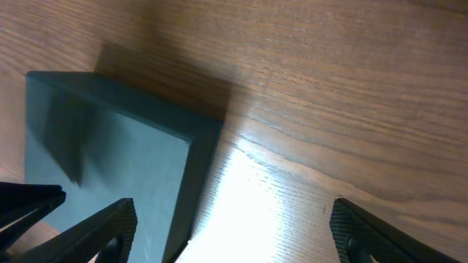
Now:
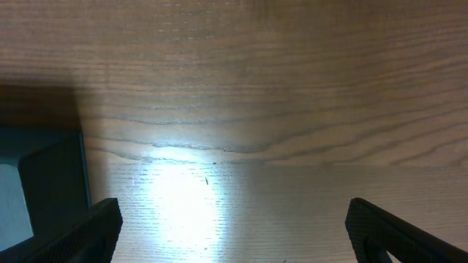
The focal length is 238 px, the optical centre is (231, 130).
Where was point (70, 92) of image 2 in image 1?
[228, 86]
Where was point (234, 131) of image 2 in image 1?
[376, 171]
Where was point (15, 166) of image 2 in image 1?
[188, 144]
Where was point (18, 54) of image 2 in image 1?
[198, 43]
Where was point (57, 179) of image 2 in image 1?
[198, 162]
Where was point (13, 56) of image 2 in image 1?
[193, 44]
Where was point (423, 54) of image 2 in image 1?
out of view
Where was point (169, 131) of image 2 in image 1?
[306, 150]
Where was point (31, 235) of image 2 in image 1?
[173, 206]
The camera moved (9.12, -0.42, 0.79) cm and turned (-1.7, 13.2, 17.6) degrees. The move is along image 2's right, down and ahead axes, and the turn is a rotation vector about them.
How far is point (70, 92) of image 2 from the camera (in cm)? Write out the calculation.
In image 1: (228, 86)
Lens distortion: small
Corrected for the turn = (228, 86) rotated by (1.7, -13.2, -17.6) degrees = (158, 89)
Parallax in x = 158 − 70 = 88 px
Pixels from centre = 158 − 231 = -73 px
Depth = (focal length × move right − pixels from centre × move ahead) / parallax = (238 × 9.12 − (-73) × 0.79) / 88 = (2170.56 − (-57.67)) / 88 = 2228.23 / 88 = 25.3 cm
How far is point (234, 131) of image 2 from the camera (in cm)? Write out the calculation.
In image 1: (376, 171)
Lens distortion: small
Corrected for the turn = (376, 171) rotated by (1.7, -13.2, -17.6) degrees = (313, 127)
Parallax in x = 313 − 234 = 79 px
Pixels from centre = 313 − 231 = 82 px
Depth = (focal length × move right − pixels from centre × move ahead) / parallax = (238 × 9.12 − 82 × 0.79) / 79 = (2170.56 − 64.78) / 79 = 2105.78 / 79 = 26.7 cm
